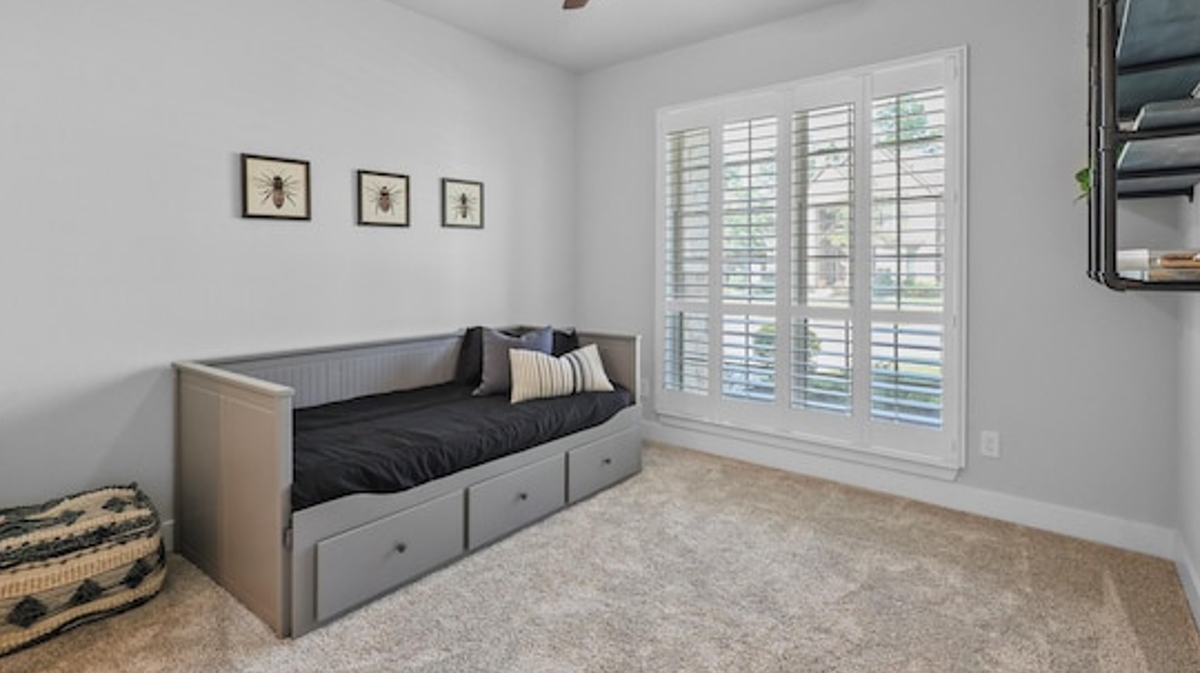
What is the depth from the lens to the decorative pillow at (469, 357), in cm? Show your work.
Edges: (474, 326), (466, 386)
Physical span parallel to the image plane: about 36.1 cm
Span in pixels = sqrt((474 - 466)^2 + (386 - 326)^2) = 61 px
Focal length: about 620 px
Distance = focal length * physical span / span in pixels = 620 * 36.1 / 61 = 366.9 cm
